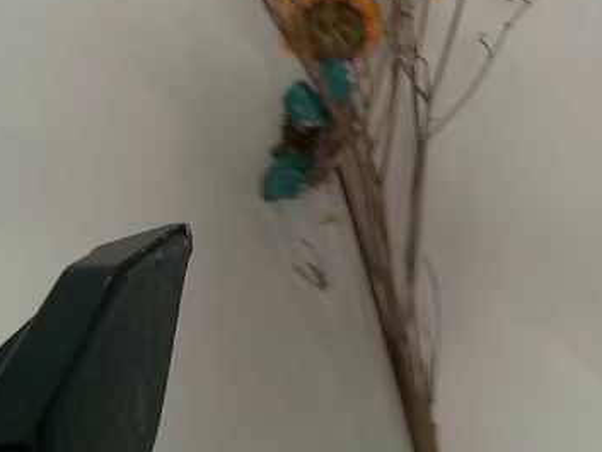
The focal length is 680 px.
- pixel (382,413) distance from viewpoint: 205 mm
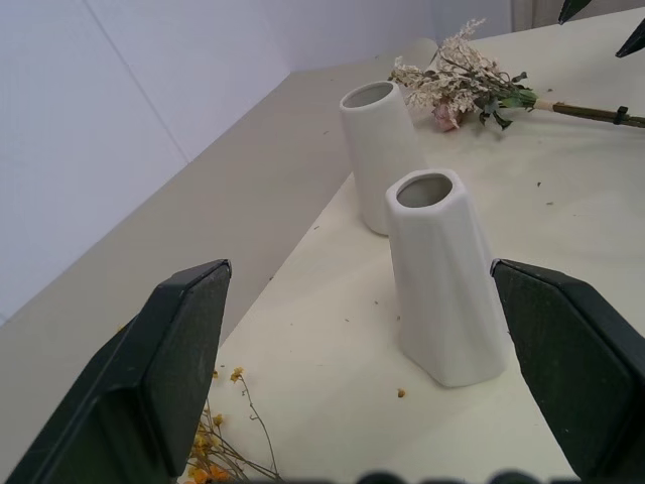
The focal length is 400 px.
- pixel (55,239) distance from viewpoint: 600 mm
